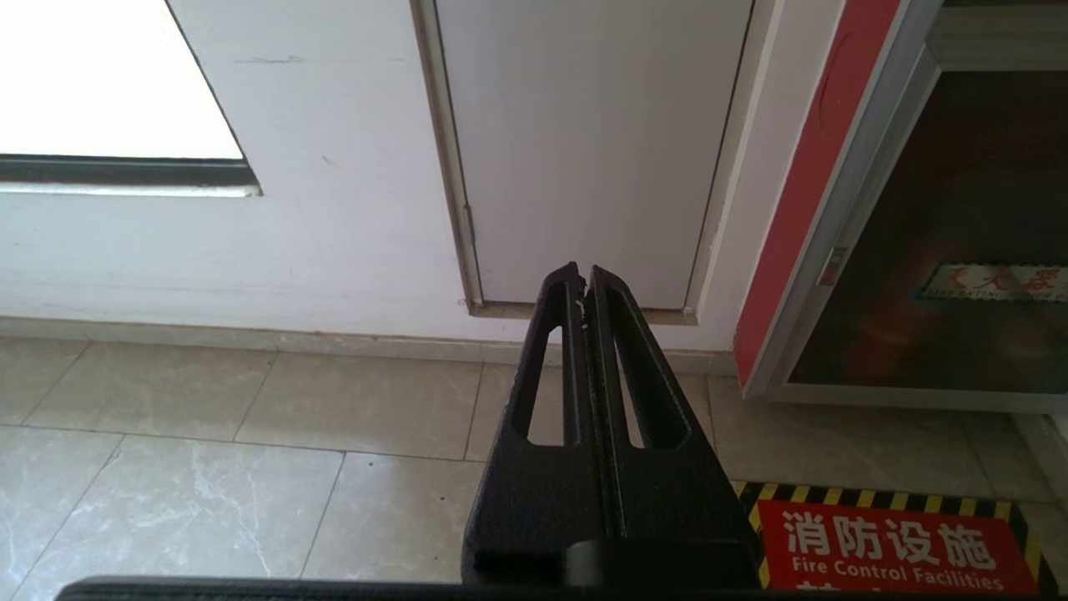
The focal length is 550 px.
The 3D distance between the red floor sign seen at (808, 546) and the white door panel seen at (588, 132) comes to 96.7 cm.
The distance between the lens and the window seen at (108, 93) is 113.1 cm.
